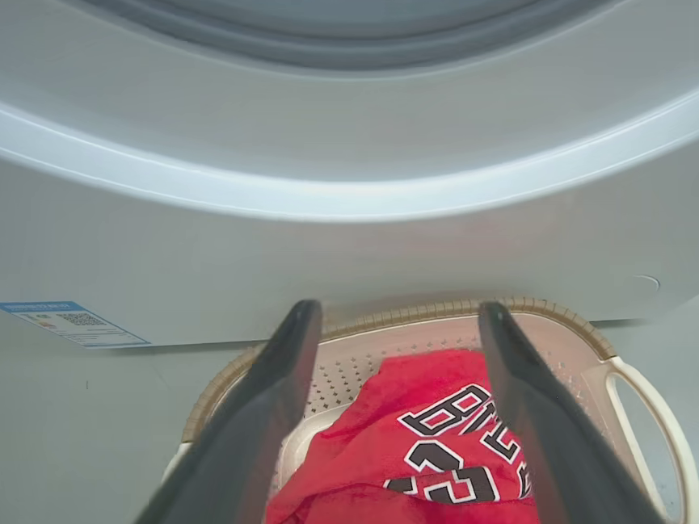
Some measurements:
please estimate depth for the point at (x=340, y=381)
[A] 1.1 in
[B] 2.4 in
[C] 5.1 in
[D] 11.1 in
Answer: D
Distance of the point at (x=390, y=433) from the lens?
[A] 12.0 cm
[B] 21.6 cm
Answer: B
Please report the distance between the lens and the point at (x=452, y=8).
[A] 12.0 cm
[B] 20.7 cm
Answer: A
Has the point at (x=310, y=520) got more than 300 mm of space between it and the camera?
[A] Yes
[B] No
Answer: B
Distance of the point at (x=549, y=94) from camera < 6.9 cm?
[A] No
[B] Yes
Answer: A
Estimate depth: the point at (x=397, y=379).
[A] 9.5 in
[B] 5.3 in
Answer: A
